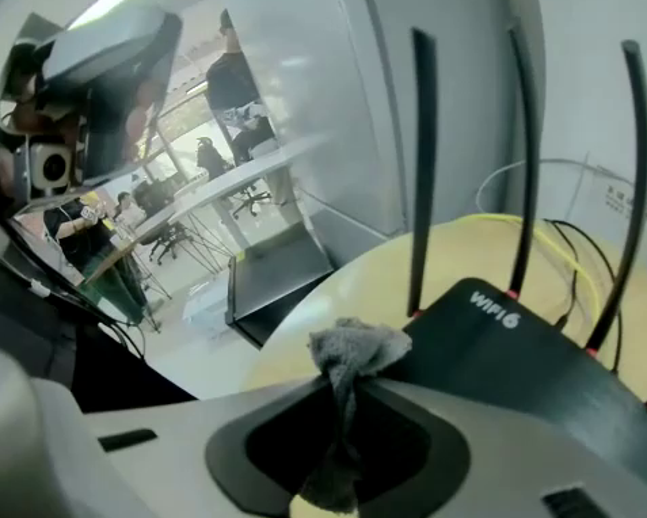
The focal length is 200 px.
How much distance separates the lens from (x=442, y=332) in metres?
0.126

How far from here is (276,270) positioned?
0.741m

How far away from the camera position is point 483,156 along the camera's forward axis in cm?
38.7

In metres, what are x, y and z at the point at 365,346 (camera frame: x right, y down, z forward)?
(0.021, 0.045, 0.098)

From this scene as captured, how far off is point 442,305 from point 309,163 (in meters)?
0.482

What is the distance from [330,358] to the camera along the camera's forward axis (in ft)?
0.318

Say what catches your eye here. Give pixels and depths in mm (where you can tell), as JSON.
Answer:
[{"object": "router", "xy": [529, 366]}, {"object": "cloth", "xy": [354, 343], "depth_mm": 97}]

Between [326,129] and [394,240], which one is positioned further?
[326,129]

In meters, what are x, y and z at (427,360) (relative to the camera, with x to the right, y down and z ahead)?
(0.069, 0.068, 0.117)

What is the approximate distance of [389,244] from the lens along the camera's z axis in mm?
285

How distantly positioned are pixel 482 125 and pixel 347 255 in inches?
19.30

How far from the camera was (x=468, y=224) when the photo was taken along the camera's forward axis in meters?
0.260

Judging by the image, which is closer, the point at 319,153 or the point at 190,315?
the point at 319,153

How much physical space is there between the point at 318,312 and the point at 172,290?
92.24 inches

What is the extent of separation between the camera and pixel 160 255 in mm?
2742

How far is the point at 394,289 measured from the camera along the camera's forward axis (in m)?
0.226

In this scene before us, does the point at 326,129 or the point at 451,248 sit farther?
the point at 326,129

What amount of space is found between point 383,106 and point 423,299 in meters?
0.251
